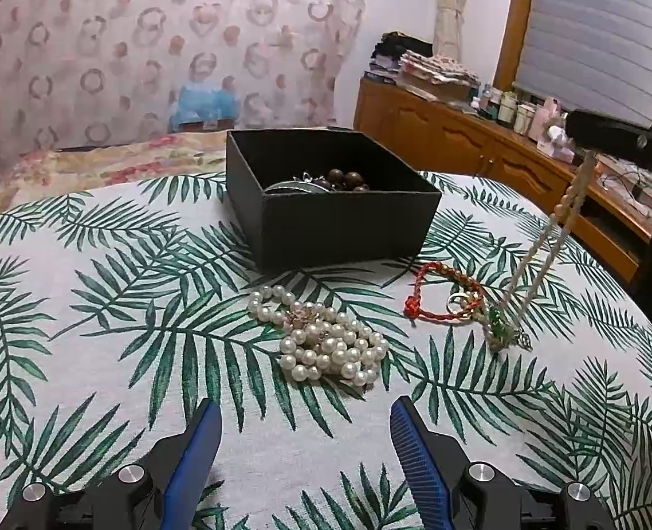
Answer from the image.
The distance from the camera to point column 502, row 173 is 131.1 cm.
